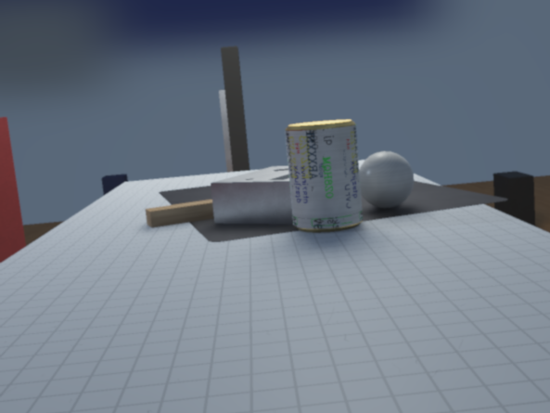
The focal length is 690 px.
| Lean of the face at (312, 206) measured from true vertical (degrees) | 0 deg |
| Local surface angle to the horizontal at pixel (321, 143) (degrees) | 90 deg |
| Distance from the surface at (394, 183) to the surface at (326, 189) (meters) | 0.12 m |
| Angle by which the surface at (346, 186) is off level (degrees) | 90 deg |
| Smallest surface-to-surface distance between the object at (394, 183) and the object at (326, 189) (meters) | 0.04 m |
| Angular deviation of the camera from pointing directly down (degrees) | 81 deg |
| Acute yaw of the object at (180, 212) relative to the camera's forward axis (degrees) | 69 deg |
